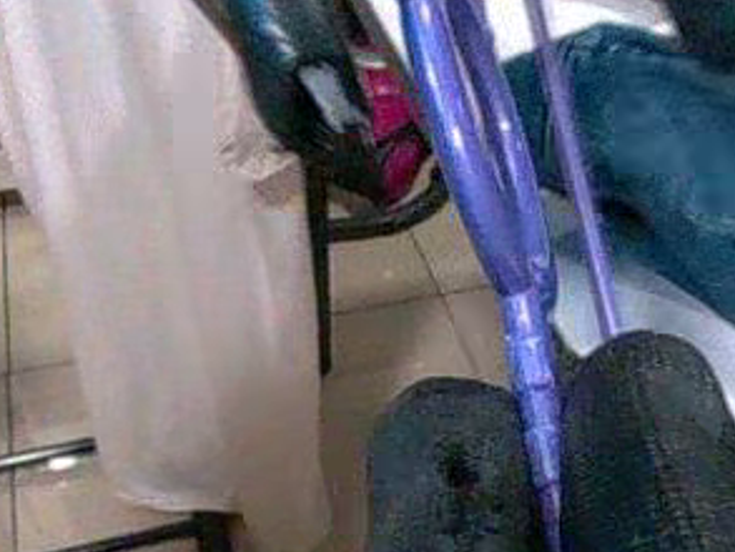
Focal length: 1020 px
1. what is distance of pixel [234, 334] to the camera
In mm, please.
About 846 mm.
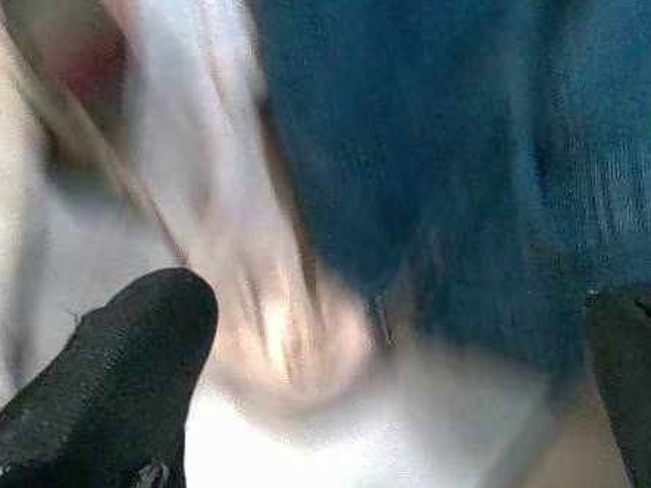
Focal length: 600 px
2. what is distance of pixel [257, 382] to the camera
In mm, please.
About 270 mm.
